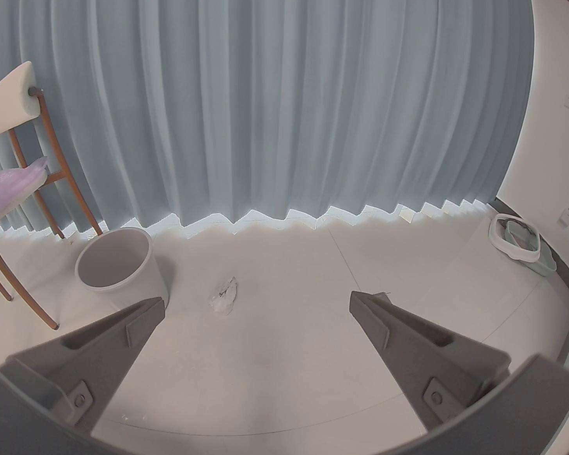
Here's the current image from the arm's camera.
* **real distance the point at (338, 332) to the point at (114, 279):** 28 inches
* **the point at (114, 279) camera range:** 20 inches
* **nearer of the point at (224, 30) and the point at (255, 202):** the point at (224, 30)
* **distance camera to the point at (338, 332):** 22 inches
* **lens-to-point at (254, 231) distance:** 34 inches
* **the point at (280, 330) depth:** 22 inches
